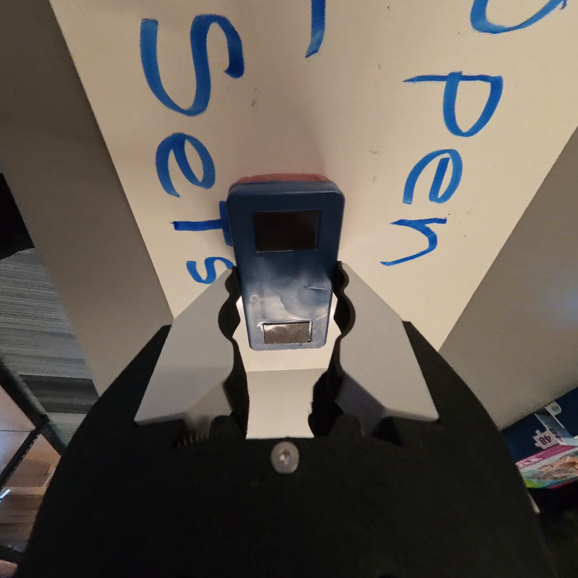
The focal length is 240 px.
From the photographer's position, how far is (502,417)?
1.108 ft

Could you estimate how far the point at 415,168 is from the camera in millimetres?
130

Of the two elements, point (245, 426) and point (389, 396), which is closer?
point (389, 396)

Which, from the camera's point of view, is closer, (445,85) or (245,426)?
(445,85)

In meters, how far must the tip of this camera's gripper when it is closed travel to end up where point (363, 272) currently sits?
0.06

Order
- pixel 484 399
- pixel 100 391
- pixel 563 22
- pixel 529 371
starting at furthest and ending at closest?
1. pixel 484 399
2. pixel 529 371
3. pixel 100 391
4. pixel 563 22

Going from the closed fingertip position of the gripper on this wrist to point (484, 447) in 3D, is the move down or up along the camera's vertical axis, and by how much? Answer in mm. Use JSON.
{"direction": "down", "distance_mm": 49}

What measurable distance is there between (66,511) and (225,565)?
0.03 meters

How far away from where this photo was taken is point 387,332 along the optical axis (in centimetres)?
8.7

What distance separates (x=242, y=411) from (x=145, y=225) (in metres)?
0.16

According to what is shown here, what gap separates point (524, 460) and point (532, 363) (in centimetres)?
19.0

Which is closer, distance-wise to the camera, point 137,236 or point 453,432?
point 453,432

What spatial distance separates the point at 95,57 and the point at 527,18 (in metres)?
0.17

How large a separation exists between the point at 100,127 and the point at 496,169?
20.1 cm

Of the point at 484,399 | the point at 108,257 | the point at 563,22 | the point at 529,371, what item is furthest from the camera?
the point at 484,399

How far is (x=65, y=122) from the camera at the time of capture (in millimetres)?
110

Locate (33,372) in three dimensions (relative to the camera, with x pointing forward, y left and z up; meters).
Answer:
(1.389, 1.461, -0.480)

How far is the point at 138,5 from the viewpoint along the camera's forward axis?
9.0cm

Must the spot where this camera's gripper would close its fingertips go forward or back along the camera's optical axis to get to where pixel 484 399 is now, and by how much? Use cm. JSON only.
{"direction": "forward", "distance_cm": 14.8}

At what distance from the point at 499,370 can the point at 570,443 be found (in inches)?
6.77

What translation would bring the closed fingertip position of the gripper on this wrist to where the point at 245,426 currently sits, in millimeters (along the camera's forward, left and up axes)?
(98, 44, -155)

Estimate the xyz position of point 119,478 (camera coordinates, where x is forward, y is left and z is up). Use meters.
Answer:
(0.051, 0.035, -0.040)

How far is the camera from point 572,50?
0.10m

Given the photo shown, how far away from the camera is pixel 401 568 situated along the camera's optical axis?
37 millimetres

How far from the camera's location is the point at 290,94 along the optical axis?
0.11m

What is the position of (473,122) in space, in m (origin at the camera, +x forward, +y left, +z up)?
(0.119, -0.090, 0.081)

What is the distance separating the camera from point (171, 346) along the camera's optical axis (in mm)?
82
